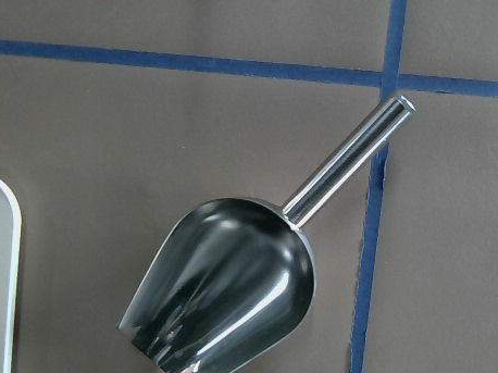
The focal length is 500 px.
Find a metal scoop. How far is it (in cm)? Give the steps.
Location: (227, 286)
Opposite edges: (152, 359), (409, 102)
Size in the image = √((409 - 152)² + (359 - 102)²) = 363 px
Actual size ≈ 23.5 cm
Depth = focal length × actual size / size in the image = 500 × 23.5 / 363 = 32.4 cm
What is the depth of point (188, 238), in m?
0.313
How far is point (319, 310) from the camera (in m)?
0.348
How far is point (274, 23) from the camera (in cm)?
33.4
